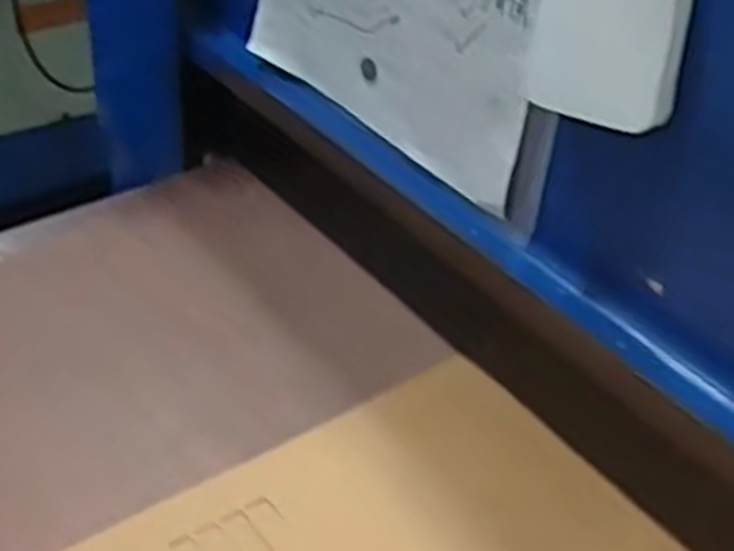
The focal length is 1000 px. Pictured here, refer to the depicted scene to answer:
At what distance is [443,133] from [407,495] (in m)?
0.24

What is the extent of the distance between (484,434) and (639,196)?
0.20m

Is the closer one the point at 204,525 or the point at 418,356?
the point at 204,525

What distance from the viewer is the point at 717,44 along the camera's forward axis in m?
0.50

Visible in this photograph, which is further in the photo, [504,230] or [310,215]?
[310,215]

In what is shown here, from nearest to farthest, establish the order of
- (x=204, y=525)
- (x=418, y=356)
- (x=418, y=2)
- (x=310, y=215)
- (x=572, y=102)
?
1. (x=572, y=102)
2. (x=204, y=525)
3. (x=418, y=2)
4. (x=418, y=356)
5. (x=310, y=215)

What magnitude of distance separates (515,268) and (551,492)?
0.471 feet

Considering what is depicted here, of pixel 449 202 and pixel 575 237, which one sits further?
pixel 449 202

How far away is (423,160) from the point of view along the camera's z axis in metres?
0.71

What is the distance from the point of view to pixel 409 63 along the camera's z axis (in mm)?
697

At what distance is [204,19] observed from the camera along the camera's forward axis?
863mm

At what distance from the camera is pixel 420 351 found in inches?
30.43

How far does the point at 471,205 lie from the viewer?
0.68 meters

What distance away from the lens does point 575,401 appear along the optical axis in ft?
2.08

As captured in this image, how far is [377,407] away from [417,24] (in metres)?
0.26

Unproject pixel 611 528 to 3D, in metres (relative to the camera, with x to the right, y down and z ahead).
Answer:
(0.147, 0.154, 0.623)

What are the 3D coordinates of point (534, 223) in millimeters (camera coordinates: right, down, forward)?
(104, -33, 638)

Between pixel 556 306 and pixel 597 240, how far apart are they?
5.2 cm

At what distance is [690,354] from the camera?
1.874 ft

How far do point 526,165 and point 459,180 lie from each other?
6.5cm

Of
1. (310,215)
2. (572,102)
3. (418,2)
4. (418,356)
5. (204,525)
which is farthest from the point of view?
(310,215)

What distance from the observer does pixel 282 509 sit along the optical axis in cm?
61.9

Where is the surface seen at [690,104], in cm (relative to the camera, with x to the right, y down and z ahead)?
(16.4, -8.7, 52.6)
